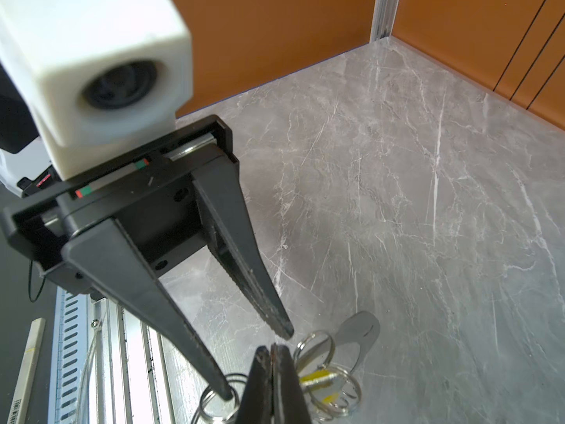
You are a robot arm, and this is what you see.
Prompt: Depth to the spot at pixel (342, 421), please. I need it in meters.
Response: 0.28 m

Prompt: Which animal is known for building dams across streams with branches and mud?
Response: The beaver

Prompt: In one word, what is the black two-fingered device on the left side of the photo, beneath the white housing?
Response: Gripper

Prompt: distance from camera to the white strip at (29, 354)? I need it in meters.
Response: 0.33 m

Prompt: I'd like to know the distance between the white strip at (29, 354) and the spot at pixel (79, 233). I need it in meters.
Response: 0.37 m

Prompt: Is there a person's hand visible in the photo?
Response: No, none is visible.

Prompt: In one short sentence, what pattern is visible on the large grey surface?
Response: It has a marble-like pattern of thin, pale veins.

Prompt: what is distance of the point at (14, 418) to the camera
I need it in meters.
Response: 0.29 m

